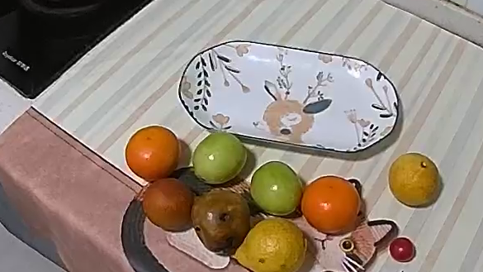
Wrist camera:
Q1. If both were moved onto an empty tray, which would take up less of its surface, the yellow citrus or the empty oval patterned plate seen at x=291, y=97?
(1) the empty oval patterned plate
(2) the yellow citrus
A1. 2

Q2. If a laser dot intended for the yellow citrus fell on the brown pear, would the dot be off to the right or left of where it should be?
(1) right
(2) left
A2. 2

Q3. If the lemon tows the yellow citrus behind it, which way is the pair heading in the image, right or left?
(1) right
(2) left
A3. 2

